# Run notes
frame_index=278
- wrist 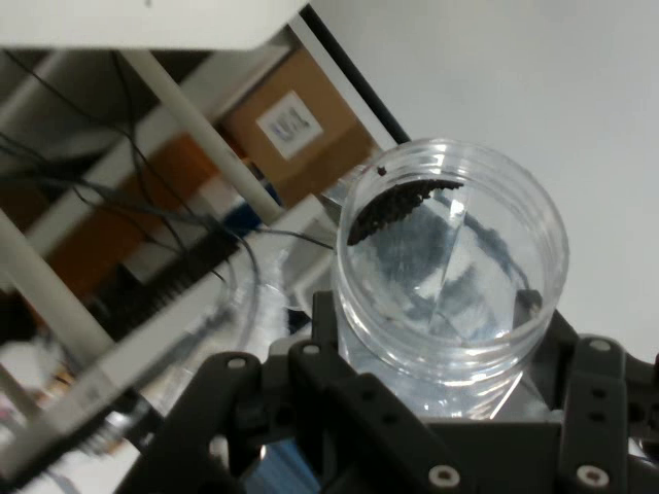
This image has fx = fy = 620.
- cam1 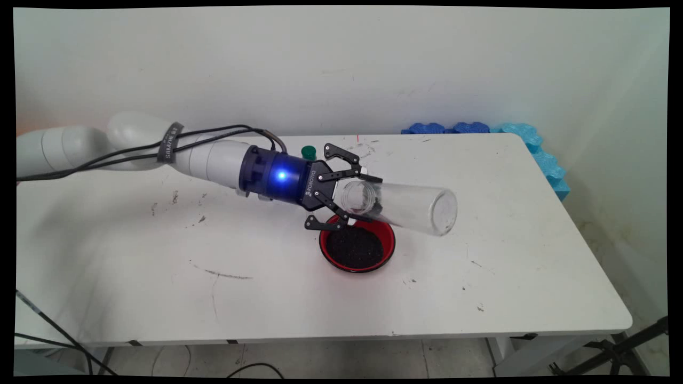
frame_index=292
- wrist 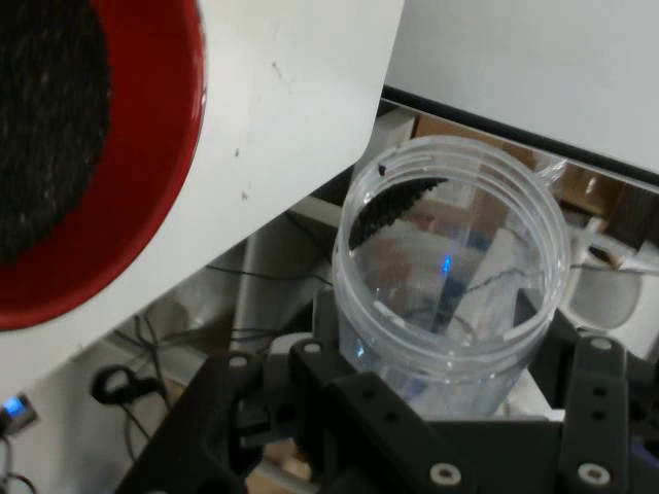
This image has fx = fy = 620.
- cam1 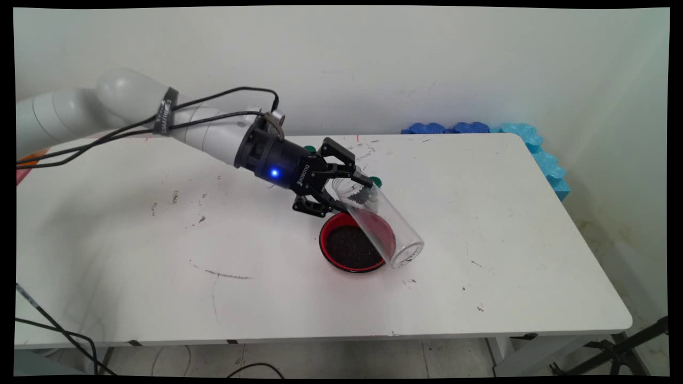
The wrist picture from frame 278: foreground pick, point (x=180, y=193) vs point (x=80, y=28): Point (x=80, y=28)
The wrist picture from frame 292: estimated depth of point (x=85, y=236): 28.1 centimetres
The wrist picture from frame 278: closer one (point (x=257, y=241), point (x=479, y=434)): Point (x=479, y=434)
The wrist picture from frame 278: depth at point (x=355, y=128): 117.5 centimetres
